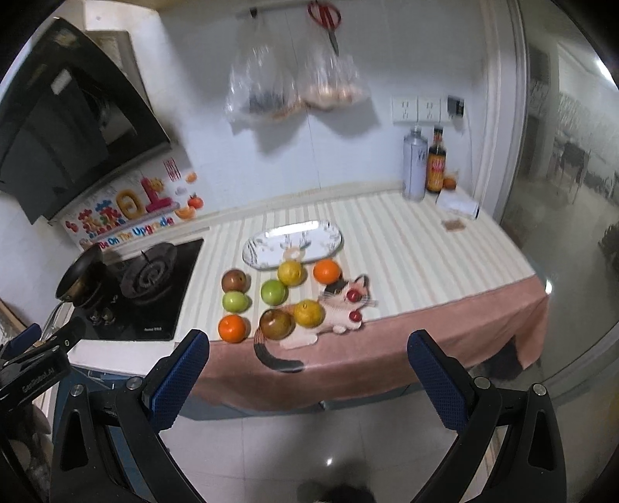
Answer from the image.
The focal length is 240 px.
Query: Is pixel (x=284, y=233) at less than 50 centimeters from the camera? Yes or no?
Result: No.
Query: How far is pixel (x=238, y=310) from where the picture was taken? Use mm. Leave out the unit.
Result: 532
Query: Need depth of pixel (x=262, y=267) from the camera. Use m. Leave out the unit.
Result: 0.614
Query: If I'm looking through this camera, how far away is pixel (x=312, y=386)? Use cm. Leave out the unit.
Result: 47.3
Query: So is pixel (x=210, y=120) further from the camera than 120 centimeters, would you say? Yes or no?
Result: No.
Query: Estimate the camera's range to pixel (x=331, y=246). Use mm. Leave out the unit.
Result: 637
